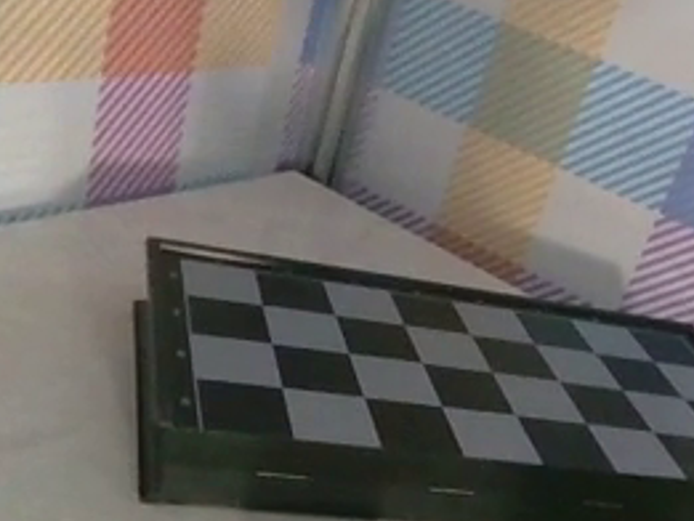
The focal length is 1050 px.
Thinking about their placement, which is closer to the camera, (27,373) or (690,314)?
(27,373)

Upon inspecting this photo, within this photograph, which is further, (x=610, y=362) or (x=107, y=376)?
(x=610, y=362)

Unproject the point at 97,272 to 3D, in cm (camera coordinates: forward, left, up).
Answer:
(62.4, 14.7, -0.8)

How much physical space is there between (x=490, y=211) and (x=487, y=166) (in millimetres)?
37

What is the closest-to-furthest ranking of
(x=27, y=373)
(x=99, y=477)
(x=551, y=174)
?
(x=99, y=477) → (x=27, y=373) → (x=551, y=174)

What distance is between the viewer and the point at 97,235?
2.198ft

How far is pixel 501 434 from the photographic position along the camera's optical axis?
0.493 metres

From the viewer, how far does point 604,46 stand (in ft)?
2.586

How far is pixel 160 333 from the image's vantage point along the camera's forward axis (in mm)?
496

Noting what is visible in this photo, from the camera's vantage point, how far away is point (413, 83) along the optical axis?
2.914ft

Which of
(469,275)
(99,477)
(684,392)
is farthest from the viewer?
(469,275)

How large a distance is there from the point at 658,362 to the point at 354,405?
0.226 m

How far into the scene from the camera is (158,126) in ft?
2.527

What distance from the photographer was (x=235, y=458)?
440mm

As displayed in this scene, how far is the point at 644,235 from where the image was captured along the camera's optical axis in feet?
2.603

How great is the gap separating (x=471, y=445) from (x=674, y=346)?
22.6cm

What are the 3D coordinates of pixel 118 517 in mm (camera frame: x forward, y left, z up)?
(431, 95, -107)

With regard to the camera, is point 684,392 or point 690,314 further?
point 690,314

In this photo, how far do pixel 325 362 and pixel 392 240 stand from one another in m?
0.295

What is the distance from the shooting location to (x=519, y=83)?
2.732 feet

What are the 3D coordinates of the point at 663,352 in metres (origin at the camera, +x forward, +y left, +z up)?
(0.631, -0.194, -0.057)

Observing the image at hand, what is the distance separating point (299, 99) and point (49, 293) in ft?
1.209

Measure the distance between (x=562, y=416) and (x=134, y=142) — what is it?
385 millimetres
